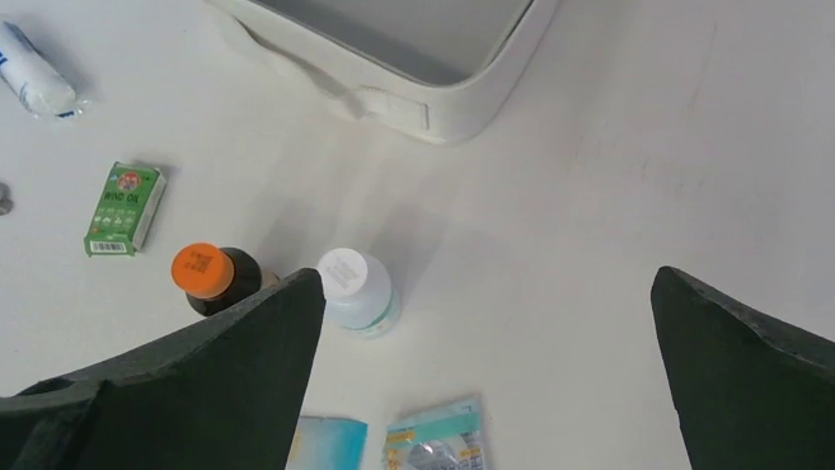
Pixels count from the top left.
* **depth reading for the white plastic bottle near <356, 282>:** 30.1 centimeters
* **the green box near <135, 184> width (real):** 3.7 centimeters
* **gripper opening for the orange cap near <202, 267>:** 3.3 centimeters
* **the blue-and-white tube near <34, 81> or the orange cap near <202, 267> in front:** the orange cap
